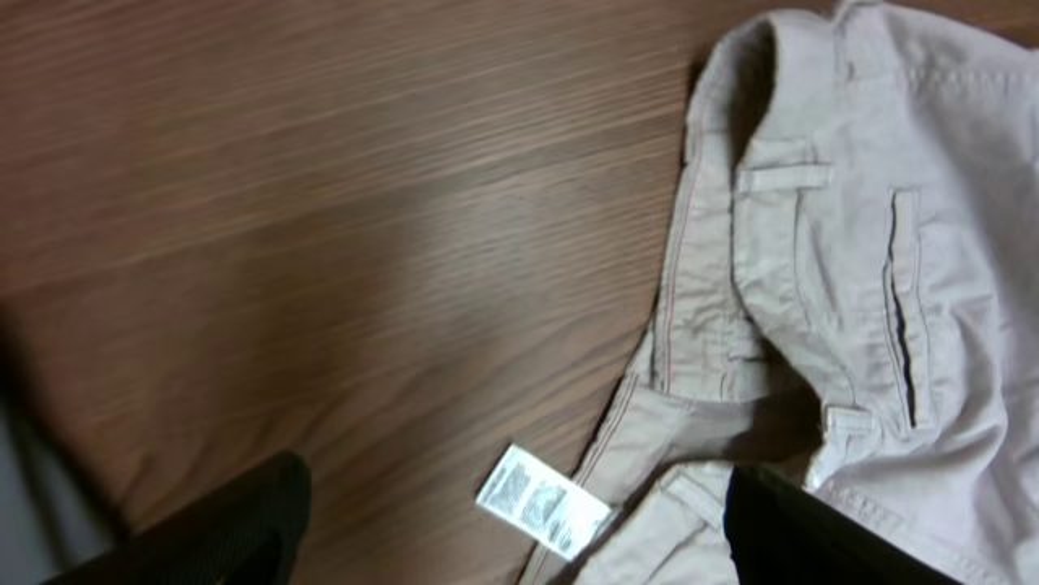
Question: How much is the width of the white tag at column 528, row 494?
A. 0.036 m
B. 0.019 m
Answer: A

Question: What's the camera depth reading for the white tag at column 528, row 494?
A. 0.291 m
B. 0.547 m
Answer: A

